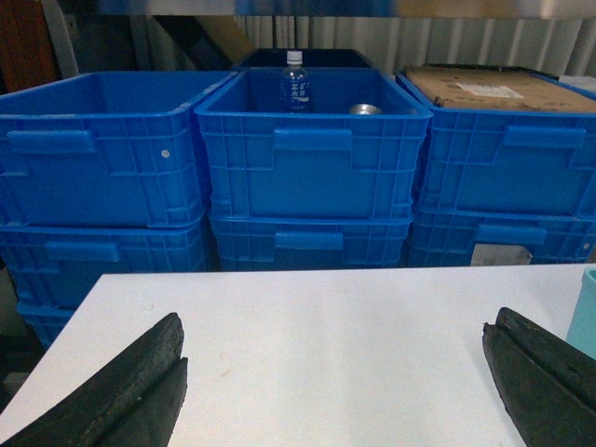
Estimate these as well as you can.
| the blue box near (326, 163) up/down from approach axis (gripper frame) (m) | down: 0.111 |
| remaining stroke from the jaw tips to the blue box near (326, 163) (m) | 0.418 |
